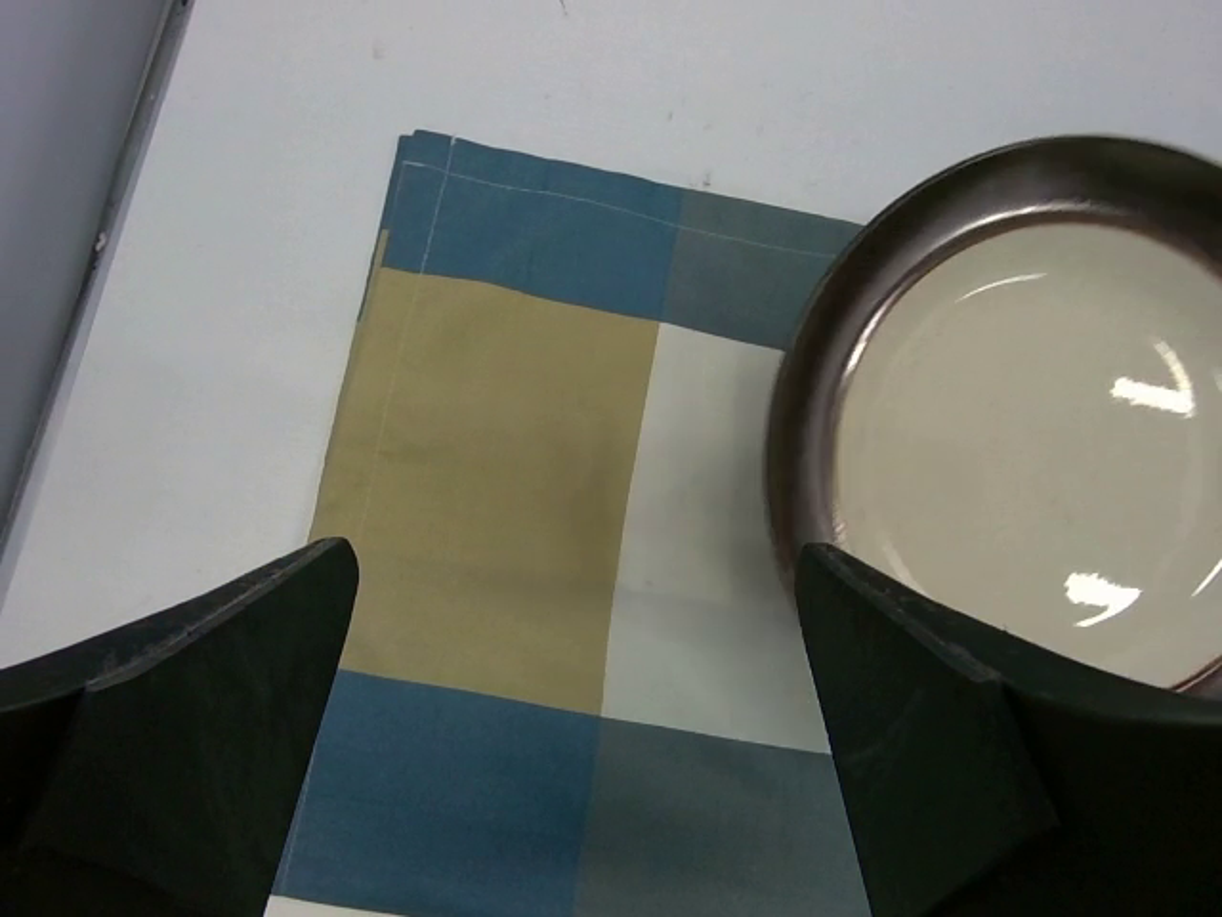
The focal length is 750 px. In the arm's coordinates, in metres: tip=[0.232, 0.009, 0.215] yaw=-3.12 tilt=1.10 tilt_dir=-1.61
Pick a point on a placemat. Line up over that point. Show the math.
Placemat: pixel (499, 461)
Where the gripper would land: (541, 599)
Error right in the picture ≈ -0.023 m
Error up in the picture ≈ 0.066 m
Picture right, in the arm's axes = (cos(yaw), sin(yaw)) = (cos(-3.12), sin(-3.12)) = (-1.000, -0.022)
Picture up, in the arm's axes = (-sin(yaw), cos(yaw)) = (0.022, -1.000)
Move = error right × picture right + error up × picture up = -0.023 × (-1.000, -0.022) + 0.066 × (0.022, -1.000) = (0.024, -0.065) m
Target = tip + move = (0.232, 0.009) + (0.024, -0.065) = (0.256, -0.056) m
Length of the move = √(0.024² + (-0.065)²) = 0.069 m
Lined up already (within 0.02 m)? 0.069 ≥ 0.02, so no
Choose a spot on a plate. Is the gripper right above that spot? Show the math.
Plate: pixel (1012, 402)
Where the gripper would land: (541, 599)
Error right in the picture ≈ 0.170 m
Error up in the picture ≈ 0.069 m
Picture right, in the arm's axes = (cos(yaw), sin(yaw)) = (cos(-3.12), sin(-3.12)) = (-1.000, -0.022)
Picture up, in the arm's axes = (-sin(yaw), cos(yaw)) = (0.022, -1.000)
Move = error right × picture right + error up × picture up = 0.170 × (-1.000, -0.022) + 0.069 × (0.022, -1.000) = (-0.168, -0.073) m
Target = tip + move = (0.232, 0.009) + (-0.168, -0.073) = (0.064, -0.064) m
Length of the move = √((-0.168)² + (-0.073)²) = 0.183 m
Lined up (within 0.02 m)? 0.183 ≥ 0.02, so no
